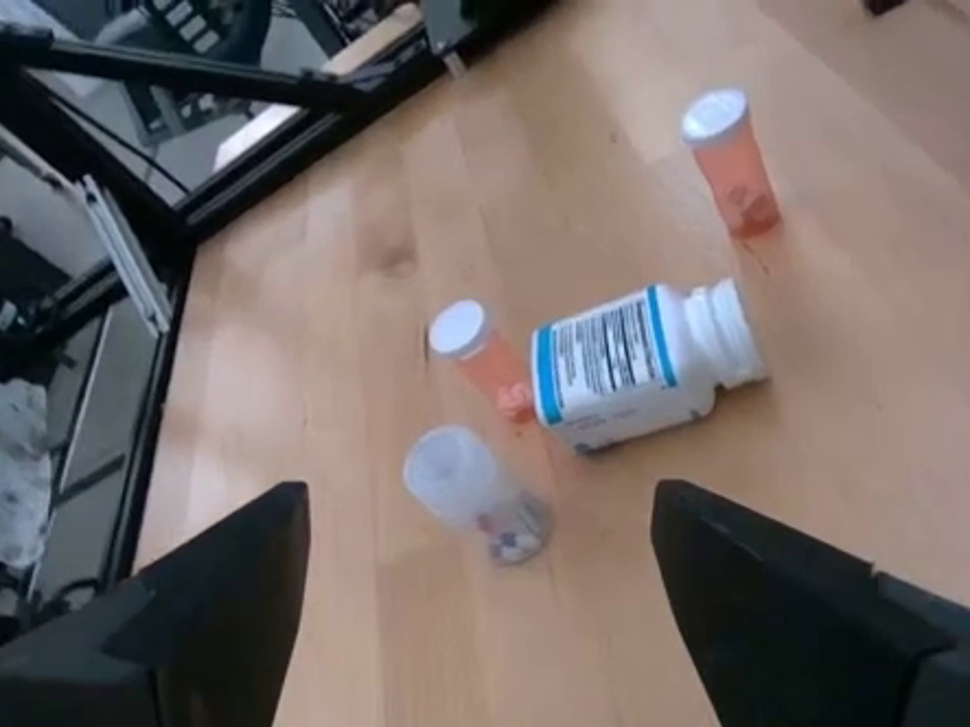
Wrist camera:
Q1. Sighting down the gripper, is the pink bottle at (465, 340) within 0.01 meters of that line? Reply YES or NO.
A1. NO.

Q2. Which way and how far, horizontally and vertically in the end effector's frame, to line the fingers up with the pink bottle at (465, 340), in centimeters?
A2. The sideways and vertical offset from the gripper's axis to the pink bottle at (465, 340) is 0.4 centimeters to the right and 2.5 centimeters down.

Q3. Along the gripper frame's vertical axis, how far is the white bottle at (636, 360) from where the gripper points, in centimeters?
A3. For the arm to point straight at the white bottle at (636, 360), its up/down shift in the gripper's frame is 2.5 centimeters down.

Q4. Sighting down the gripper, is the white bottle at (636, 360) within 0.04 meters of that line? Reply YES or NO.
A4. NO.

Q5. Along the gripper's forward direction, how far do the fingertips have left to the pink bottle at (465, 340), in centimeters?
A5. Looks like 18.2 centimeters.

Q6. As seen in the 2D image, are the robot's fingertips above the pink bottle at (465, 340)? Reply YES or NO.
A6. NO.

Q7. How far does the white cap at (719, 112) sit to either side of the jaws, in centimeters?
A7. For the white cap at (719, 112): 10.2 centimeters to the right.

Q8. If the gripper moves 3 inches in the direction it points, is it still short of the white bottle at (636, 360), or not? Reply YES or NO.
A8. YES.

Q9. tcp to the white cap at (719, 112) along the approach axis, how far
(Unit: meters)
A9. About 0.200 meters, forward only.

